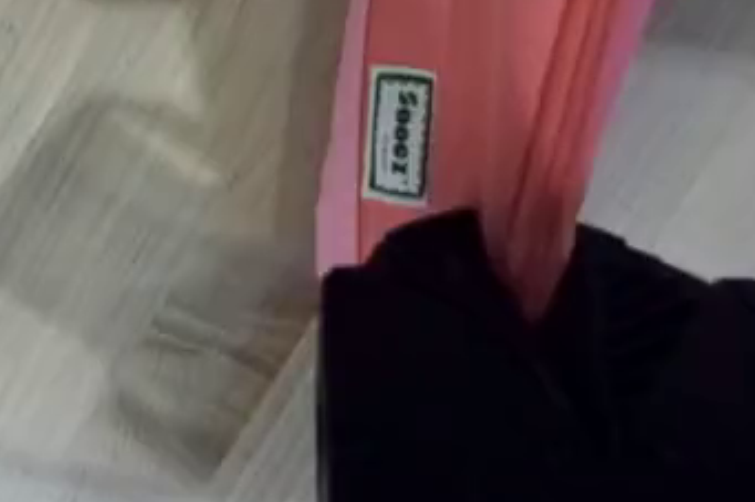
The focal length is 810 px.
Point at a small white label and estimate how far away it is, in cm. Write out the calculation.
Pixel: (401, 136)
Endpoints: (396, 202), (402, 67)
Apparent size = sqrt((402 - 396)^2 + (202 - 67)^2) = 135 px
Physical size ≈ 3.4 cm
Depth = focal length * physical size / apparent size = 810 * 3.4 / 135 = 20.4 cm
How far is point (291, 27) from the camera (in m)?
0.25
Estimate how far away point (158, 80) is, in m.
0.24
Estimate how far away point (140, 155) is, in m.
0.25
